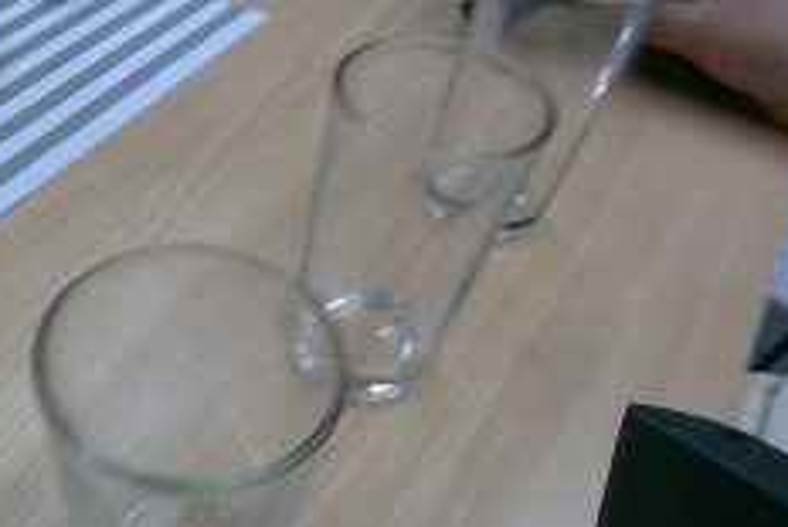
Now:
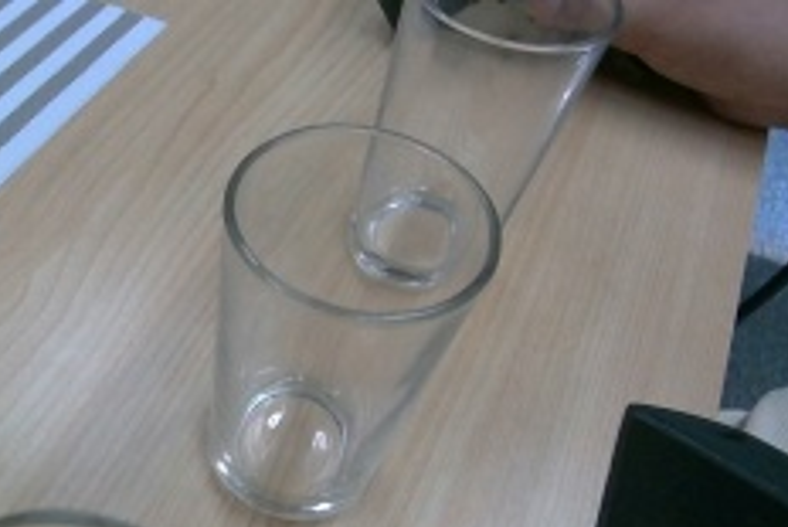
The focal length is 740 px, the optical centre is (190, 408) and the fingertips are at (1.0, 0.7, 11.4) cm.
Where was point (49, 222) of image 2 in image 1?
[159, 158]
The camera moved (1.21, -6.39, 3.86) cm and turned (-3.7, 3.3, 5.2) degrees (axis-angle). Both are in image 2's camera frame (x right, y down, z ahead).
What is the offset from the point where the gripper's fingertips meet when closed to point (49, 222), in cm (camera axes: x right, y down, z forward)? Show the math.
In image 1: (159, 158)
Lens distortion: small
Corrected for the turn = (159, 158) rotated by (3.7, -3.3, -5.2) degrees = (89, 108)
Shift in y = 108 - 222 = -114 px
Pixels from centre = 108 - 408 = -300 px
Depth = (focal length × move down - pixels from centre × move ahead) / shift = (740 × (-6.39) - (-300) × 3.86) / (-114) = (-4728.6 - (-1158)) / (-114) = -3570.6 / (-114) = 31.3 cm
Right of the camera = (x - centre x) × depth / focal length = (49 - 190) × 31.3 / 740 = -6.0 cm
Down from the camera = (y - centre y) × depth / focal length = (222 - 408) × 31.3 / 740 = -7.9 cm
Offset = (right, down, depth) - fingertips = (-6.0, -7.9, 31.3) - (1.0, 0.7, 11.4) = (-7.0, -8.6, 19.9) cm
Between the fingers? no
